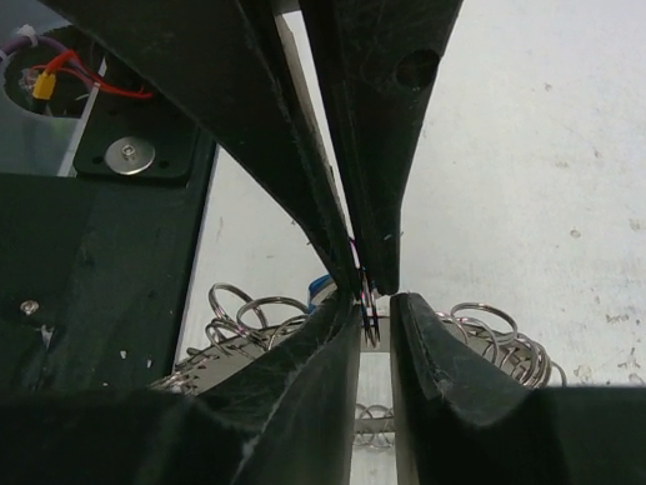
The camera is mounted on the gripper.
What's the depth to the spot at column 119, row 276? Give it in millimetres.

321

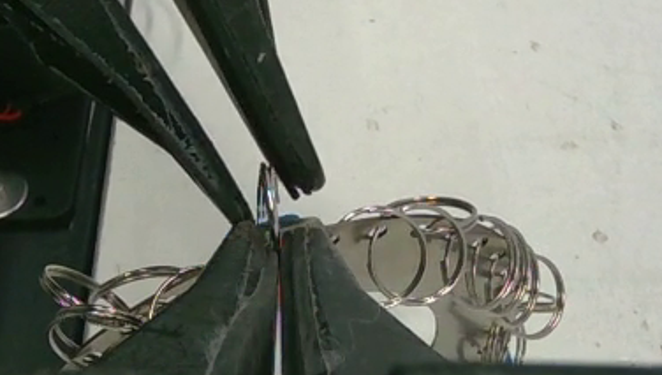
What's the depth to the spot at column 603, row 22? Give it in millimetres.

480

